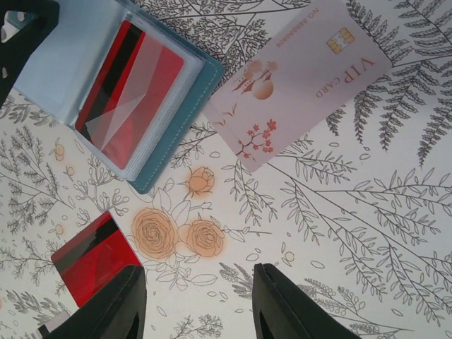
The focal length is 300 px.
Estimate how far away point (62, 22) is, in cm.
21.0
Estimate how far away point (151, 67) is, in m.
0.190
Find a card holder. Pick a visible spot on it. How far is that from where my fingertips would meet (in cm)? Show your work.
Where the fingertips would meet: at (203, 280), depth ≈ 9.5 cm
Card holder: at (121, 79), depth ≈ 20.1 cm
Forward = object depth - fingertip depth = 20.1 - 9.5 = 10.6 cm
Right of the fingertips ≈ -5.2 cm
Down from the fingertips ≈ -9.6 cm
Total distance = √(forward² + right² + down²) = √(10.6² + (-5.2)² + (-9.6)²) = 15.2 cm
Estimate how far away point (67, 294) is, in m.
0.270
